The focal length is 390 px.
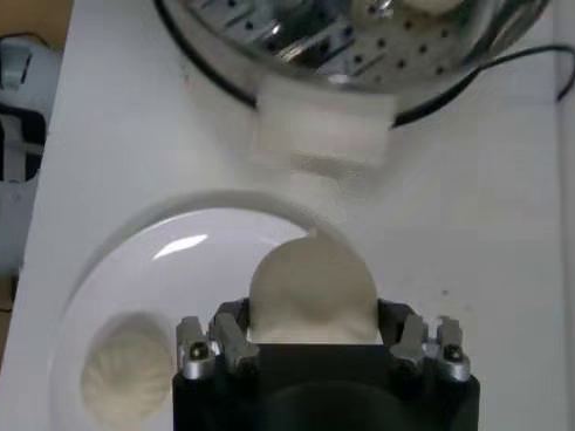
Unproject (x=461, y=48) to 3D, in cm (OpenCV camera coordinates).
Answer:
(14.3, -13.6, 31.4)

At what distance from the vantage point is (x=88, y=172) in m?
0.41

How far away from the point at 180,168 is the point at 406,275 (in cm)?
27.5

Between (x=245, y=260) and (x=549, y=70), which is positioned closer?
(x=245, y=260)

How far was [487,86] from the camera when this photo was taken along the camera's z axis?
47.9 cm

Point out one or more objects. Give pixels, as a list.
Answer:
- bun (312, 293)

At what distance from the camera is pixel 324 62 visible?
0.984 feet

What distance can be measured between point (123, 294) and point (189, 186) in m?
0.13

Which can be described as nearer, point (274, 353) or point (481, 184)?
point (274, 353)

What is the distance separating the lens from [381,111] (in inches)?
9.48

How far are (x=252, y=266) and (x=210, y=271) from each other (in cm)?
4.3

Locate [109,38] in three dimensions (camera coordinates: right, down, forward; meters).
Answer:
(-0.201, -0.200, 0.442)

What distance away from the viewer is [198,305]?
39.5 cm

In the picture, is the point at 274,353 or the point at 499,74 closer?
the point at 274,353

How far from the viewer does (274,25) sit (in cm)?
30.0

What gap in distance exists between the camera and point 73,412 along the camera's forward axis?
0.36m

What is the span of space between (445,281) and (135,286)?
1.088 feet

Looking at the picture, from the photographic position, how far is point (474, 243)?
0.44m
